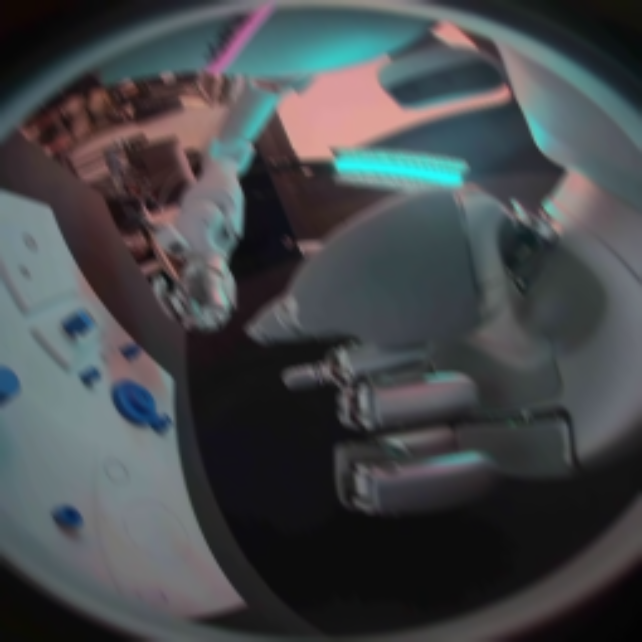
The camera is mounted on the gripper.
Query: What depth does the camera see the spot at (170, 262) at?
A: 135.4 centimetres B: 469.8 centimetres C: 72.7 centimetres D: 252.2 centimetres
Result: A
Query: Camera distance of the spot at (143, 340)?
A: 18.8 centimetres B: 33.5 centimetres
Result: B
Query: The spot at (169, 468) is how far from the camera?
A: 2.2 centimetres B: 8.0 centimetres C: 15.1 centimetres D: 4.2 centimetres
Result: C
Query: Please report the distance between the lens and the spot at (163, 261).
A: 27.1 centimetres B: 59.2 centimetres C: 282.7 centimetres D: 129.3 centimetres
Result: D
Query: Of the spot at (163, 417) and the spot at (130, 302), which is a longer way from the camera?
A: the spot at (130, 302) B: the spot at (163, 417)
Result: A
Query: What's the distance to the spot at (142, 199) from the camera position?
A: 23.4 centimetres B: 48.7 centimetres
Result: B
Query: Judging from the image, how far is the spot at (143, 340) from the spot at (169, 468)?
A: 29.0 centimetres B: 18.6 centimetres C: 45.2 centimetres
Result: A
